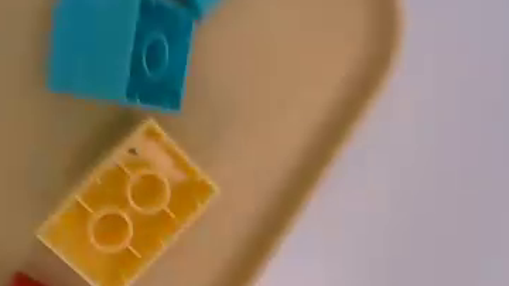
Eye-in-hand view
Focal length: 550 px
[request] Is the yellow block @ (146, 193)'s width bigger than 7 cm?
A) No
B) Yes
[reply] A
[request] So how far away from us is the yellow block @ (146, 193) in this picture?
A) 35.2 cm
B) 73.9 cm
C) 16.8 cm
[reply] C
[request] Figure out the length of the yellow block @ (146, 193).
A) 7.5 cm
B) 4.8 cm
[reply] B
